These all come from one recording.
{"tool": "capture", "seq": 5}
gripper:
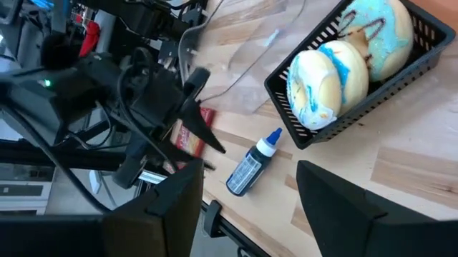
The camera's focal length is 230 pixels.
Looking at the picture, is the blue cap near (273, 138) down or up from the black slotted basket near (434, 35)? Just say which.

Down

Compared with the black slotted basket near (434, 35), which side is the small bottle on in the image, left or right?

Left

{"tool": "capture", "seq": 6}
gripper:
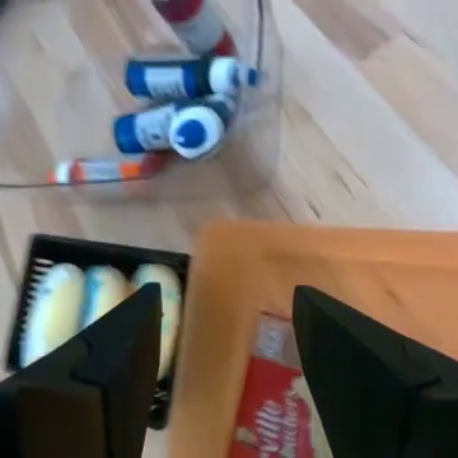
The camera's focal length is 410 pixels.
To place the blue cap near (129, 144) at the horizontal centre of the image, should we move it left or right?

Right

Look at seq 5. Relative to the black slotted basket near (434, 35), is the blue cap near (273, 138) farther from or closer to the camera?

Farther

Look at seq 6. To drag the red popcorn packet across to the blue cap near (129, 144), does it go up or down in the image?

Up

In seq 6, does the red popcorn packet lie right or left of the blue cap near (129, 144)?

Right

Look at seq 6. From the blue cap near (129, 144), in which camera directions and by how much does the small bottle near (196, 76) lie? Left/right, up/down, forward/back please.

2.2 inches to the right; 1.8 inches up; 0.9 inches back

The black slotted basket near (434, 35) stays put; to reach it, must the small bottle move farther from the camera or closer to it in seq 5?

Closer

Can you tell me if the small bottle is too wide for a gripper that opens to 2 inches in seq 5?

No

